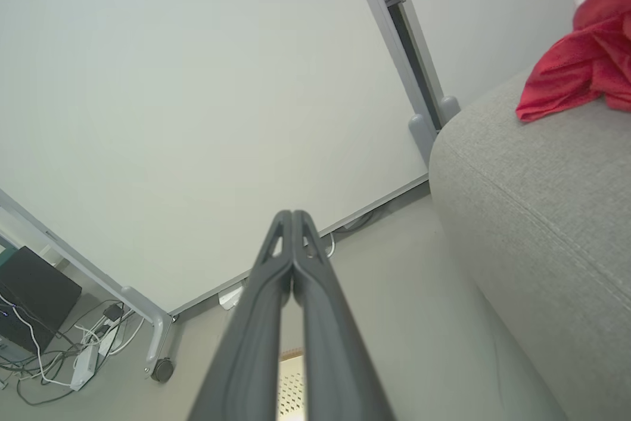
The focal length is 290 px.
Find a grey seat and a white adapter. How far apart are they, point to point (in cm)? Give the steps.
Grey seat: pixel (555, 187), depth ~ 23.0 cm
White adapter: pixel (86, 362), depth ~ 115.3 cm
Difference across the image ~ 124.7 cm
Depth difference = 115.3 - 23.0 = 92.3 cm
Distance = sqrt(difference across the image**2 + depth difference**2) = sqrt(124.7**2 + 92.3**2) = 155.1 cm
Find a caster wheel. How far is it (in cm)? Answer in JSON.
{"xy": [162, 371], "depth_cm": 84.6}
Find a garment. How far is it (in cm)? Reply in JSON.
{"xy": [608, 61], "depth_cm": 22.6}
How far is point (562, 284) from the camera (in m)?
0.206
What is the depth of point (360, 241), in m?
0.833
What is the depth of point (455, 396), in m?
0.449
